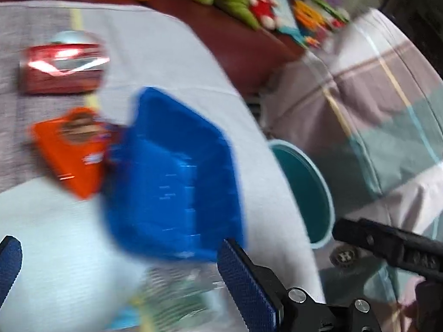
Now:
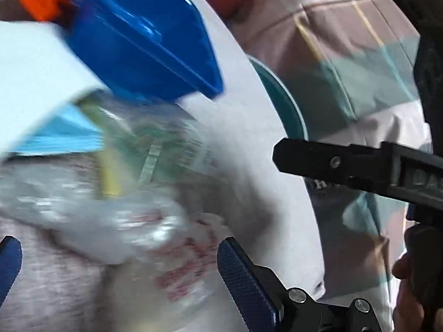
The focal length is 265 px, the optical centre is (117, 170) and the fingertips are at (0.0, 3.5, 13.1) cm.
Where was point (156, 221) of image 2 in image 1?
out of view
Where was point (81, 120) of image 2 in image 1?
[123, 310]
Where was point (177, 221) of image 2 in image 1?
out of view
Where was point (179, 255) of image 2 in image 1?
out of view
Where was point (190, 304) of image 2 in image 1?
out of view
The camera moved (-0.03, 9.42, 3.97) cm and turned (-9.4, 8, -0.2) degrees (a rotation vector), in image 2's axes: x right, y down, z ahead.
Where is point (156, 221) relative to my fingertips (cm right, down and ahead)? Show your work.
Match in image 1: out of view, so can't triangulate
Estimated depth ~ 13.6 cm
Right of the camera = (x - centre x) * depth / focal length = (156 - 117) * 13.6 / 265 = 2.0 cm
Down from the camera = (y - centre y) * depth / focal length = (221 - 170) * 13.6 / 265 = 2.6 cm
From the fingertips = (right, down, depth) - fingertips = (2.0, 2.6, 13.6) - (0.0, 3.5, 13.1) = (2.0, -0.9, 0.5) cm
Between the fingers? maybe
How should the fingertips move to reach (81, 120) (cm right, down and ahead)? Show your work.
Match in image 1: (123, 310)
Lens distortion: too large to triangulate
Estimated depth ~ 13.7 cm
Right of the camera = (x - centre x) * depth / focal length = (81 - 117) * 13.7 / 265 = -1.9 cm
Down from the camera = (y - centre y) * depth / focal length = (120 - 170) * 13.7 / 265 = -2.6 cm
From the fingertips = (right, down, depth) - fingertips = (-1.9, -2.6, 13.7) - (0.0, 3.5, 13.1) = (-1.9, -6.1, 0.6) cm
Between the fingers? no
